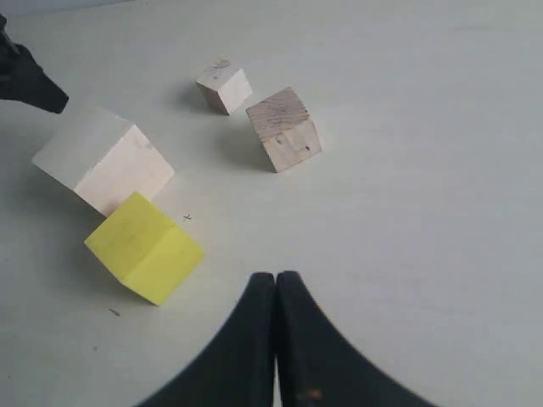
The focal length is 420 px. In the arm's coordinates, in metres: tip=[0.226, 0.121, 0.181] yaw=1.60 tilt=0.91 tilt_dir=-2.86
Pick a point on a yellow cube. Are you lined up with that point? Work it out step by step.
Yellow cube: at (140, 245)
Going straight down, the gripper lands at: (354, 377)
Error right in the image: about -0.150 m
Error up in the image: about 0.091 m
Image right, in the arm's axes = (cos(yaw), sin(yaw)) = (cos(1.60), sin(1.60)) = (-0.029, 1.000)
Image up, in the arm's axes = (-sin(yaw), cos(yaw)) = (-1.000, -0.029)
Move = error right * image right + error up * image up = -0.150 * (-0.029, 1.000) + 0.091 * (-1.000, -0.029) = (-0.087, -0.153) m
New position = tip + move = (0.226, 0.121) + (-0.087, -0.153) = (0.139, -0.032) m
Length of the move = sqrt((-0.087)^2 + (-0.153)^2) = 0.176 m
Lined up (within 0.02 m)? 0.176 >= 0.02, so no
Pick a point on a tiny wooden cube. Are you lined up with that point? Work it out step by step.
Tiny wooden cube: at (282, 122)
Going straight down, the gripper lands at: (354, 377)
Error right in the image: about -0.040 m
Error up in the image: about 0.204 m
Image right, in the arm's axes = (cos(yaw), sin(yaw)) = (cos(1.60), sin(1.60)) = (-0.029, 1.000)
Image up, in the arm's axes = (-sin(yaw), cos(yaw)) = (-1.000, -0.029)
Move = error right * image right + error up * image up = -0.040 * (-0.029, 1.000) + 0.204 * (-1.000, -0.029) = (-0.203, -0.046) m
New position = tip + move = (0.226, 0.121) + (-0.203, -0.046) = (0.023, 0.075) m
Length of the move = sqrt((-0.203)^2 + (-0.046)^2) = 0.208 m
Lined up (within 0.02 m)? 0.208 >= 0.02, so no
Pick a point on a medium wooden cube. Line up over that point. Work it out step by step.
Medium wooden cube: at (100, 156)
Going straight down, the gripper lands at: (354, 377)
Error right in the image: about -0.196 m
Error up in the image: about 0.174 m
Image right, in the arm's axes = (cos(yaw), sin(yaw)) = (cos(1.60), sin(1.60)) = (-0.029, 1.000)
Image up, in the arm's axes = (-sin(yaw), cos(yaw)) = (-1.000, -0.029)
Move = error right * image right + error up * image up = -0.196 * (-0.029, 1.000) + 0.174 * (-1.000, -0.029) = (-0.168, -0.201) m
New position = tip + move = (0.226, 0.121) + (-0.168, -0.201) = (0.058, -0.080) m
Length of the move = sqrt((-0.168)^2 + (-0.201)^2) = 0.262 m
Lined up already (within 0.02 m)? 0.262 >= 0.02, so no
